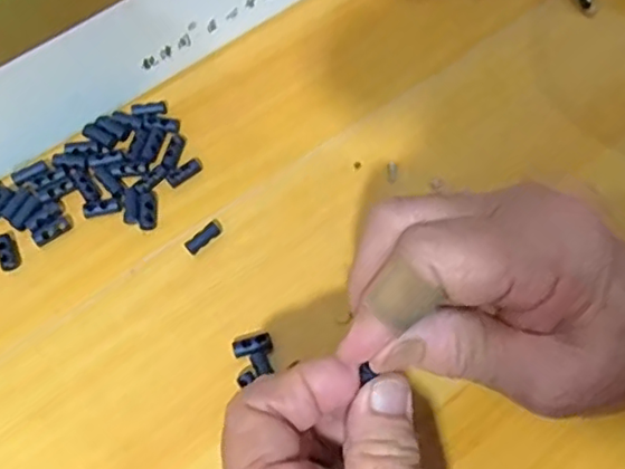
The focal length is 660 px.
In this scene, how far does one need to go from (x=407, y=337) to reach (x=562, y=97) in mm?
215

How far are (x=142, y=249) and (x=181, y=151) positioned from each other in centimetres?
5.9

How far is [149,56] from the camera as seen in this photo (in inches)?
13.88

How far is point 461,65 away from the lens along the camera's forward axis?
1.222ft

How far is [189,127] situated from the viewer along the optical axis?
0.37m

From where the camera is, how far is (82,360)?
0.31 metres

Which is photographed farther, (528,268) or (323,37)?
(323,37)

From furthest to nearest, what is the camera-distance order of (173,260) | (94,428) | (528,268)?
(173,260) → (94,428) → (528,268)

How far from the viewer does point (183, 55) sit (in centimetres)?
36.5

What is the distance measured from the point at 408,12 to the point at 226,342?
0.22 meters

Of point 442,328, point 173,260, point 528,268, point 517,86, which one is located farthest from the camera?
point 517,86

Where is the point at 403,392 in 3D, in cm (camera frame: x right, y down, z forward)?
(3.2, 5.5, 23.2)

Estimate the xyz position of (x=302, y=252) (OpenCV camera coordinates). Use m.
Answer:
(-0.005, 0.009, 0.332)

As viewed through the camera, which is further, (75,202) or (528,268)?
(75,202)

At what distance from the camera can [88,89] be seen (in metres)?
0.35

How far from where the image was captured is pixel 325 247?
33.2 cm

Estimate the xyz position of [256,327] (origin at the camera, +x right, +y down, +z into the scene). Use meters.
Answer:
(-0.027, 0.045, 0.317)

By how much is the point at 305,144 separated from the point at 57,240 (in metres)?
0.14

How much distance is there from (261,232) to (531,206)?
0.16m

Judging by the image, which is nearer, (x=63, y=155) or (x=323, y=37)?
(x=63, y=155)

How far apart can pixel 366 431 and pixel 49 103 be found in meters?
0.23

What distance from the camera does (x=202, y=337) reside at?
12.38 inches

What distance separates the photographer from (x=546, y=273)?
0.20m
